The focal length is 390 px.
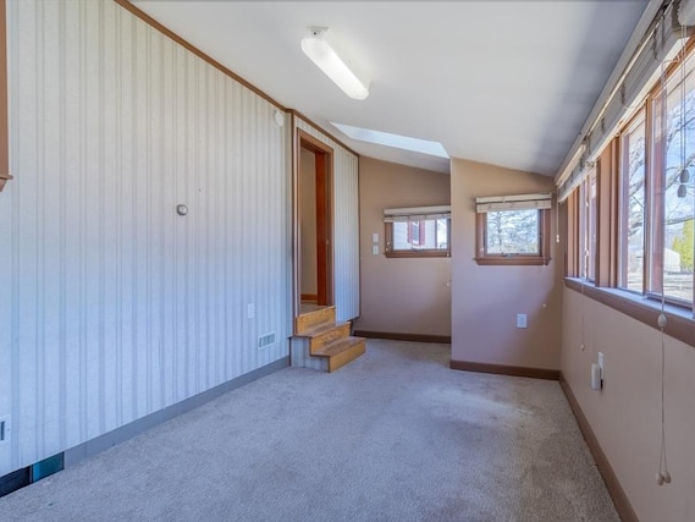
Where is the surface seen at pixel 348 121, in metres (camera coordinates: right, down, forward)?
(0.01, -1.33, 3.73)

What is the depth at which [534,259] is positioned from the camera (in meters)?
3.52

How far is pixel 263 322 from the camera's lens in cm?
351

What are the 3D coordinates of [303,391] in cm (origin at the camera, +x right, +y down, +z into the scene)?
(-36, 105, 313)

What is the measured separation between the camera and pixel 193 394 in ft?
9.05

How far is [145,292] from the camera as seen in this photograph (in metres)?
2.41

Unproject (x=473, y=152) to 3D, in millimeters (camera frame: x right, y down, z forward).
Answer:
(1089, -942, 3388)

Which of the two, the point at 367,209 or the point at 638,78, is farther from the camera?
the point at 367,209

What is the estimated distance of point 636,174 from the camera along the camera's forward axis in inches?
70.5

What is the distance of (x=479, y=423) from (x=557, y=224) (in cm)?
194

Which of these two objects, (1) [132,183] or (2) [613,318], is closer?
(2) [613,318]

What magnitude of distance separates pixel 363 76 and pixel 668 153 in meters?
1.57

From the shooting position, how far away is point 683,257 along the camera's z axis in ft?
4.16

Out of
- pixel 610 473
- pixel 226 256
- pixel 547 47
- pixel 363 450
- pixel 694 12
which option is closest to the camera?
pixel 694 12

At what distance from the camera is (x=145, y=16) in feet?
7.76

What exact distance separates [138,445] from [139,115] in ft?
6.38

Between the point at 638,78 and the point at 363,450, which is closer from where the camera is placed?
the point at 638,78

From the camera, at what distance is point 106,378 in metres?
2.16

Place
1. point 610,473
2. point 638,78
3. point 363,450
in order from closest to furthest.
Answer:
point 638,78, point 610,473, point 363,450

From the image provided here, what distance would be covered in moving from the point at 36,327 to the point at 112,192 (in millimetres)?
805

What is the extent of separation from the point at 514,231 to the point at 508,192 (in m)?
0.37

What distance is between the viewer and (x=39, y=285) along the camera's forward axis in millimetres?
1865

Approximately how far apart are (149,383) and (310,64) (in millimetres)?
2281
